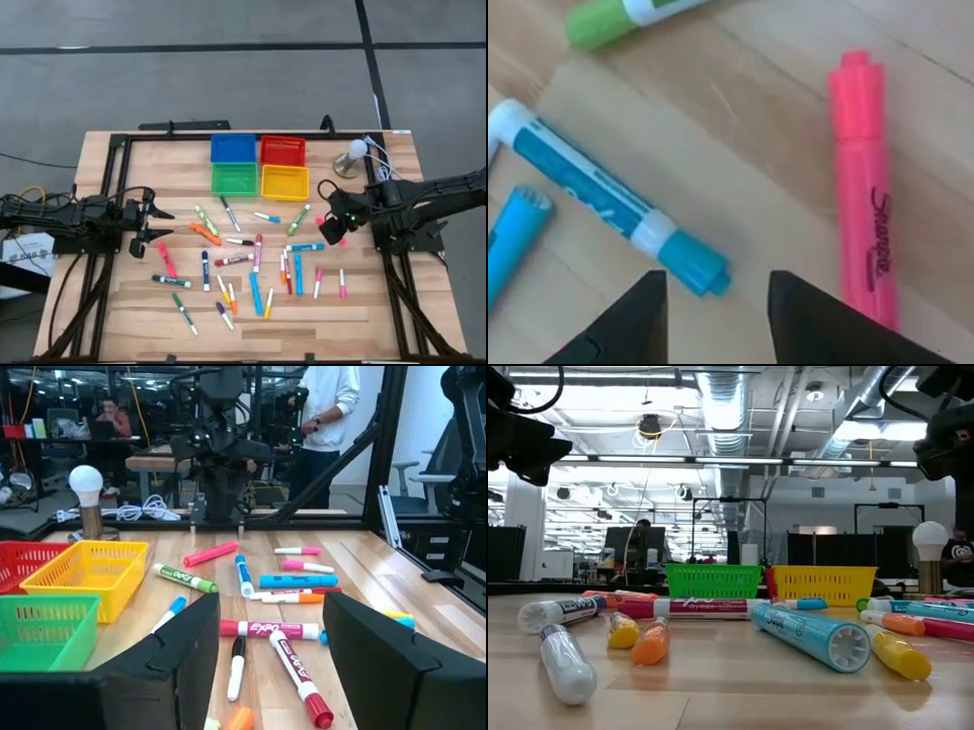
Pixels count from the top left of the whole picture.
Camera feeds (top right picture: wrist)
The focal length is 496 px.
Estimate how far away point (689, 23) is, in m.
0.192
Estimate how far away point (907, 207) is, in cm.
17.3
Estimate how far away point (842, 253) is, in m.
0.181
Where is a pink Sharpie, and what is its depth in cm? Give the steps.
Position in the image: (862, 186)
Opposite edges: (835, 192), (888, 189)
Size in the image = √((888 - 835)² + (192 - 189)²) = 53 px
Real size ≈ 1.7 cm
Distance from the camera = focal length × real size / size in the image = 496 × 1.7 / 53 = 15.9 cm
